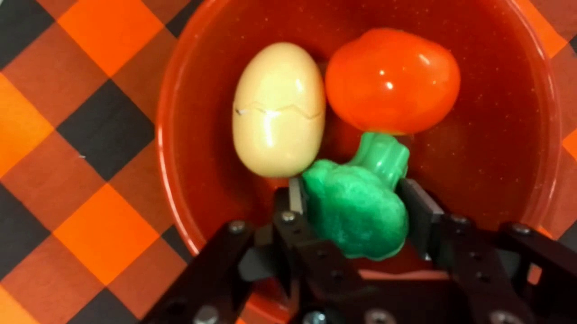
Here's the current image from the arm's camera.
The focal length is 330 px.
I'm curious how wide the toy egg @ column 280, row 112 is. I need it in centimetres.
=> 4.3 centimetres
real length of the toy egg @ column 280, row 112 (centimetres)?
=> 6.3 centimetres
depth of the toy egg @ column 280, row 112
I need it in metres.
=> 0.145 metres
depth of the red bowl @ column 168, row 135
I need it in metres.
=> 0.146 metres
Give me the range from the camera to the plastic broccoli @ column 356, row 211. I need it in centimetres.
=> 14.4 centimetres
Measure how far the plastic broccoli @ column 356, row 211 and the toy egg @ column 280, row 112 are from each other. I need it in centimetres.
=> 5.5 centimetres
